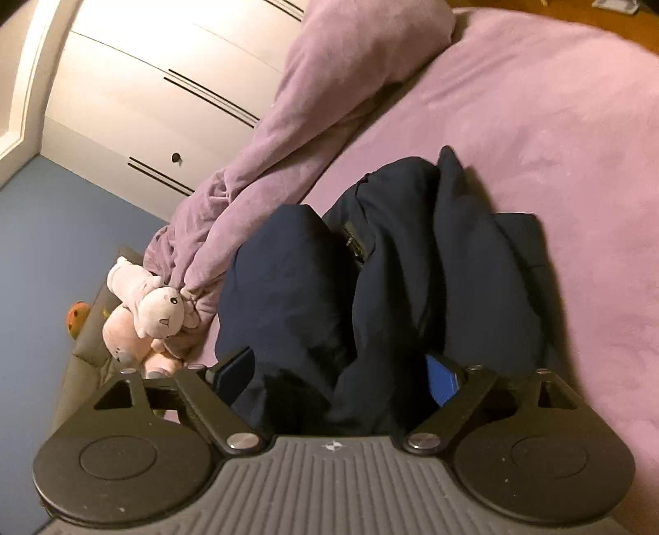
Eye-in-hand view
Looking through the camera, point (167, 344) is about 96.5 cm away.
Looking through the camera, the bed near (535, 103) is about 20.8 cm away.
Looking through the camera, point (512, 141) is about 22.3 cm away.
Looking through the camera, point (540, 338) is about 12.3 cm away.
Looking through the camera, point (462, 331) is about 15.3 cm away.
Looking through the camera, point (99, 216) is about 199.1 cm away.
